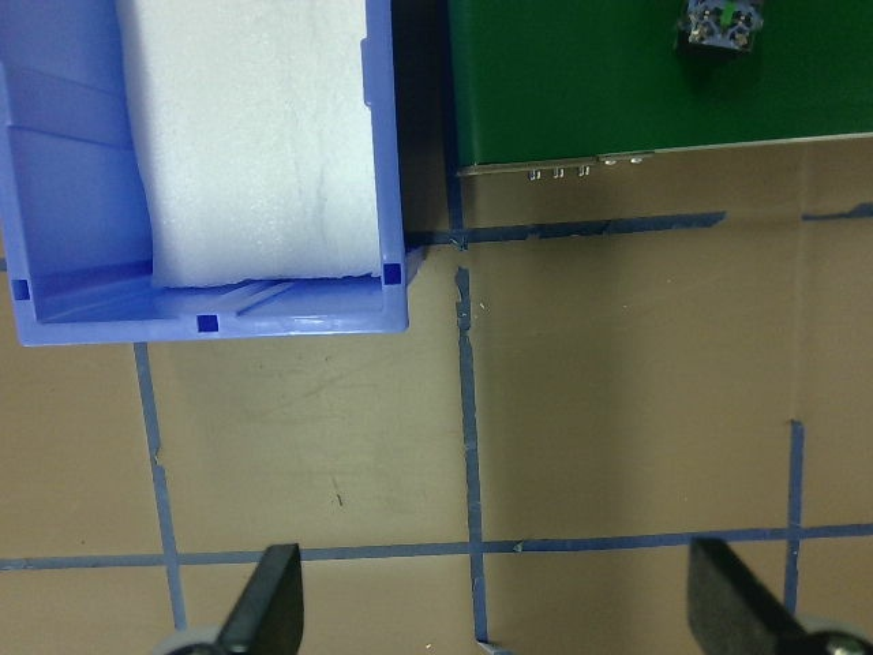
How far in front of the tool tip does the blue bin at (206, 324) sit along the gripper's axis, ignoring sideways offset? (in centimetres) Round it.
Something like 16 centimetres.
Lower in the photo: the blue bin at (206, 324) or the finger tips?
The finger tips are lower in the photo.
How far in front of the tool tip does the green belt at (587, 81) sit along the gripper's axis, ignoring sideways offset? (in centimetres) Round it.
Something like 22 centimetres.
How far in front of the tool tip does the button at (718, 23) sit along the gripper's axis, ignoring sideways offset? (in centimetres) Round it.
Something like 21 centimetres.
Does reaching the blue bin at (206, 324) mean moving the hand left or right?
Left, that's it.
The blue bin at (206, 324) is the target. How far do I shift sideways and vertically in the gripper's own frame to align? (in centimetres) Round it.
Aligning the claw with the blue bin at (206, 324) in gripper coordinates takes 13 centimetres to the left and 4 centimetres up.
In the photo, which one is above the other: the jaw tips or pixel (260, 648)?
The jaw tips appear above pixel (260, 648) in the photo.
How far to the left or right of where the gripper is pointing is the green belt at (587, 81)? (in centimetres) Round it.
7 centimetres to the right to line up with the green belt at (587, 81).
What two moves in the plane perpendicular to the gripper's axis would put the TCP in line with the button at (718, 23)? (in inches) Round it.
To line the gripper up with the button at (718, 23) in its own frame, it should move 5 inches to the right and 8 inches up.
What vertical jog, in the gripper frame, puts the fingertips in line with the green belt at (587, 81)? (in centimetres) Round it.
The TCP, moving up or down in the gripper's frame to center on the green belt at (587, 81), needs to go 17 centimetres up.
